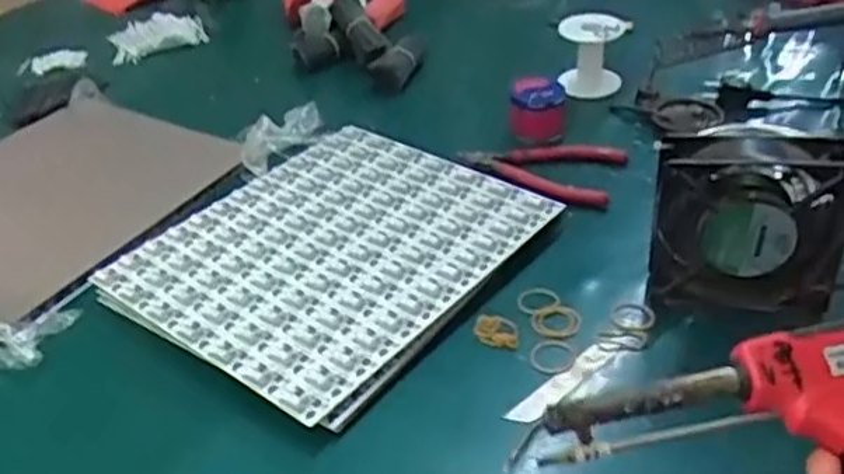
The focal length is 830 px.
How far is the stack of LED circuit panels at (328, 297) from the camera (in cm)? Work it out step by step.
Opposite edges: (93, 283), (563, 205)
Physical size across the line of sight ≈ 38.4 cm
Size in pixels = sqrt((563 - 93)^2 + (283 - 205)^2) = 476 px
Distance = focal length * physical size / size in pixels = 830 * 38.4 / 476 = 67.0 cm
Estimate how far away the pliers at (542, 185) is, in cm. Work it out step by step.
Opposite edges: (458, 154), (627, 161)
Physical size across the line of sight ≈ 15.5 cm
Size in pixels = sqrt((627 - 458)^2 + (161 - 154)^2) = 169 px
Distance = focal length * physical size / size in pixels = 830 * 15.5 / 169 = 76.1 cm
